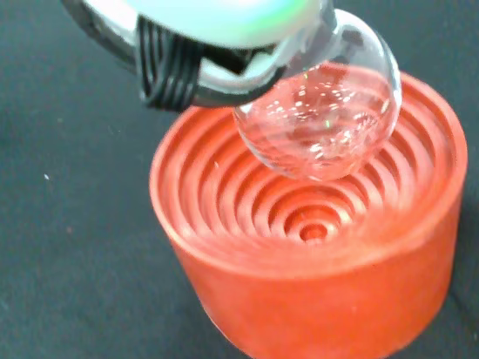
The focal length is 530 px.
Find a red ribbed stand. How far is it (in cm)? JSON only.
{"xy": [320, 261], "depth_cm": 13.7}
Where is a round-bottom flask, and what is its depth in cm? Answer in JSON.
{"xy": [323, 112], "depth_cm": 14.6}
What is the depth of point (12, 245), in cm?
22.8
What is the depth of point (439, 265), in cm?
15.3
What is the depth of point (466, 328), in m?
0.168
